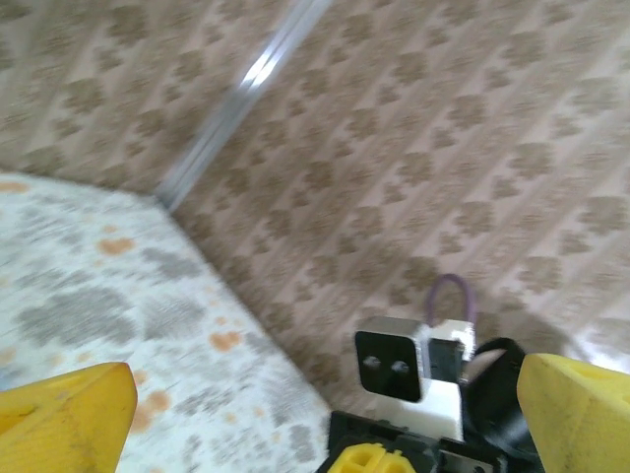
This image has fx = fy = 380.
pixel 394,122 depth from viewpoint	74.2 cm
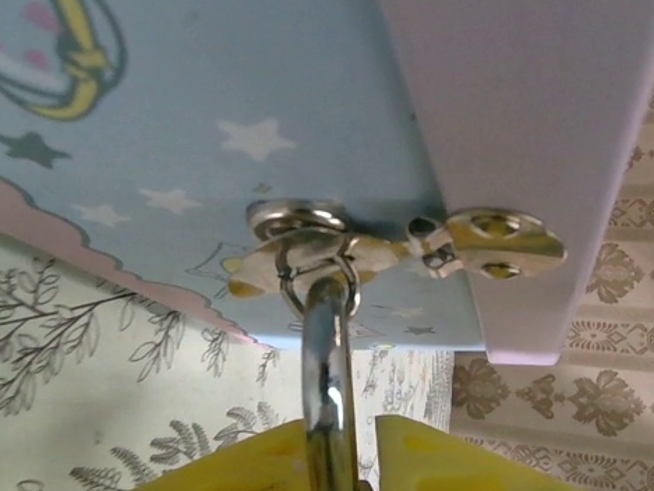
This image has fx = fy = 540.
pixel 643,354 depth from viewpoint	57.0 cm
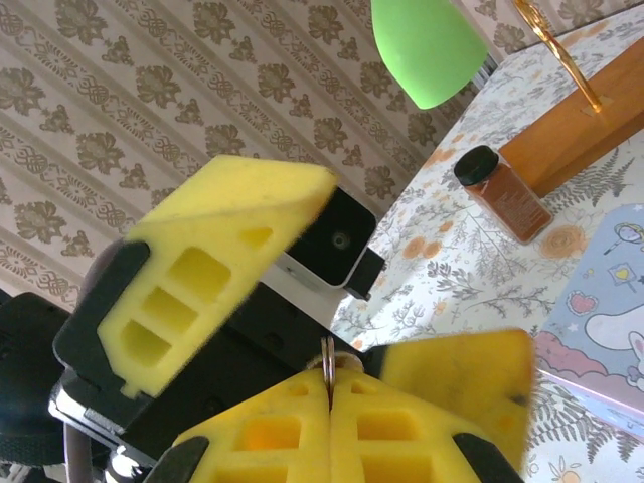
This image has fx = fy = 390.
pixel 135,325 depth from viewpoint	8.5 cm
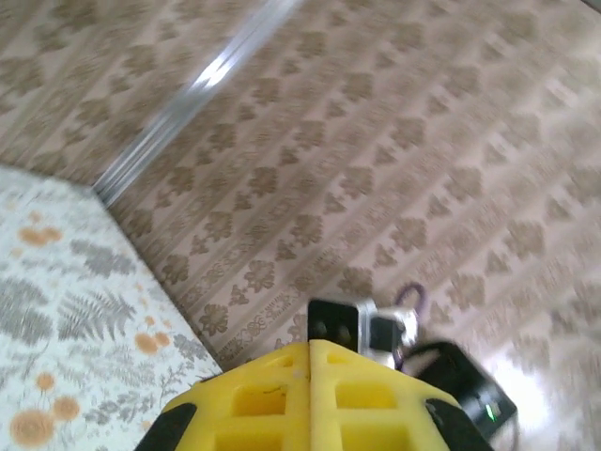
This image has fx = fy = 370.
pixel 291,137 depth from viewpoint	76.2 cm
